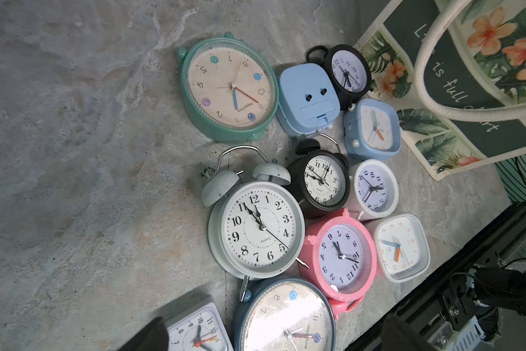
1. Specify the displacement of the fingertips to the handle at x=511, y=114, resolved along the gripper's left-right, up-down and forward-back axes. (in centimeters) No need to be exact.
right: 29 centimetres, up: 5 centimetres, forward: 23 centimetres
